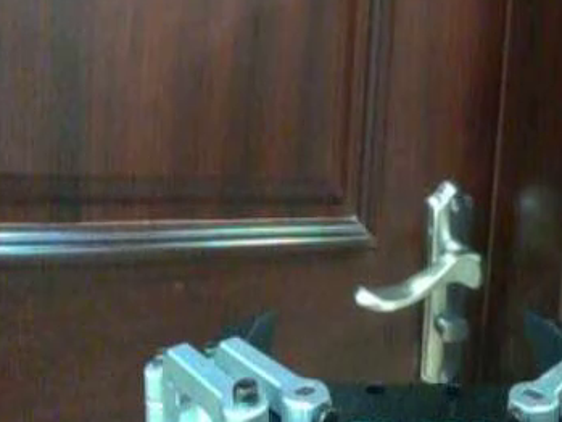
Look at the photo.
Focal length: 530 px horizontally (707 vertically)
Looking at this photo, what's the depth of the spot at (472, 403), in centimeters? Approx. 13.0cm
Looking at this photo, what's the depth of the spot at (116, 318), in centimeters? Approx. 42.2cm
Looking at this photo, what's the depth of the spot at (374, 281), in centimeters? Approx. 45.8cm
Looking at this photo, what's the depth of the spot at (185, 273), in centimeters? Approx. 42.6cm
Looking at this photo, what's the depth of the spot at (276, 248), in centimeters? Approx. 43.5cm
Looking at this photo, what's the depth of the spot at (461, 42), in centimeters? Approx. 43.5cm
